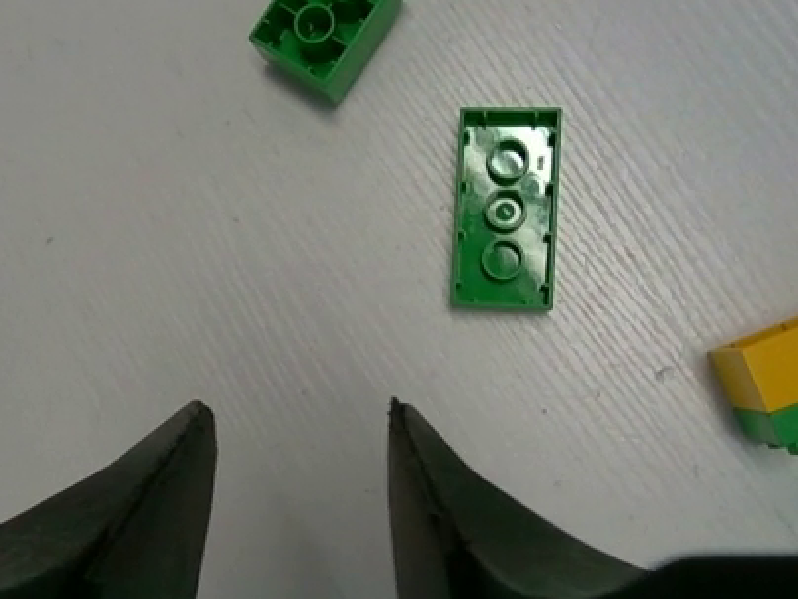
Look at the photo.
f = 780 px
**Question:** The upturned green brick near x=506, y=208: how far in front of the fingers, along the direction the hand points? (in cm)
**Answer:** 11.0 cm

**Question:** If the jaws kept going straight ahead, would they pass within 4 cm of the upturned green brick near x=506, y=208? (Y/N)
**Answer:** N

